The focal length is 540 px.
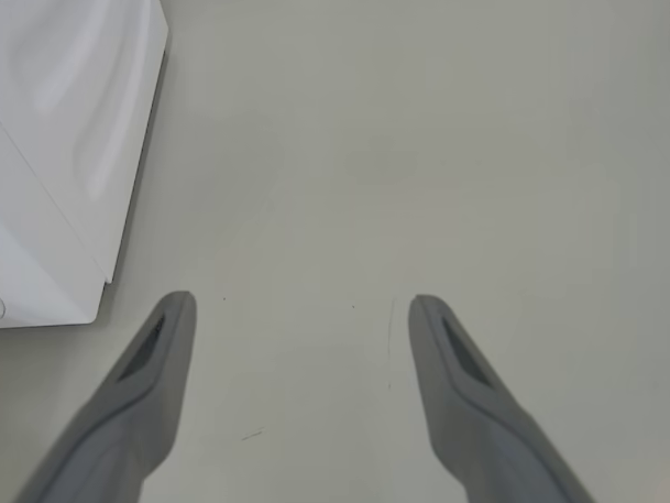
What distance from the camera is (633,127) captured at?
0.483m

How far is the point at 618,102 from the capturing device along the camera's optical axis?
0.499 meters

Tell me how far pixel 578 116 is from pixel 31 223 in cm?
45.5

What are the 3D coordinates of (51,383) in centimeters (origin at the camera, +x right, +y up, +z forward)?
(-21.6, -10.1, 39.5)

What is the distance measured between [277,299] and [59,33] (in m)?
0.250

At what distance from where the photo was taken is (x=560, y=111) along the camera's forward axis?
1.637ft

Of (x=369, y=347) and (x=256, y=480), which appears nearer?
(x=256, y=480)

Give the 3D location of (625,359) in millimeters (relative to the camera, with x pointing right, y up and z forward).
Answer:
(189, -70, 370)

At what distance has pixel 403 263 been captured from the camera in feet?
1.390

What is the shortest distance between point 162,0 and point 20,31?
401 millimetres

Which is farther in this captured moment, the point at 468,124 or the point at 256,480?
the point at 468,124

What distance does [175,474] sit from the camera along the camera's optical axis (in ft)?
1.155

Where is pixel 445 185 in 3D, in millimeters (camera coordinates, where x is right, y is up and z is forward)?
(93, 56, 462)

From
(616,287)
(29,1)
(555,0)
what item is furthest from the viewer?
(555,0)

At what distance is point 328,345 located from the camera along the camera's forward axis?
39.2 centimetres

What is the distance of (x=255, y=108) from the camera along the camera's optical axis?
53.8 cm

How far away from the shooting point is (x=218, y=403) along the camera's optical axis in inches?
14.78

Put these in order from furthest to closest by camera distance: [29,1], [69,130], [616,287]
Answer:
1. [616,287]
2. [69,130]
3. [29,1]

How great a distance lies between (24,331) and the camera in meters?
0.421

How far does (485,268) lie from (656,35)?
337 millimetres

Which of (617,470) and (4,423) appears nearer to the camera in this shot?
(617,470)

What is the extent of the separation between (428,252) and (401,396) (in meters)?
0.116

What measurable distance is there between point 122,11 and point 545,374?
45.4cm
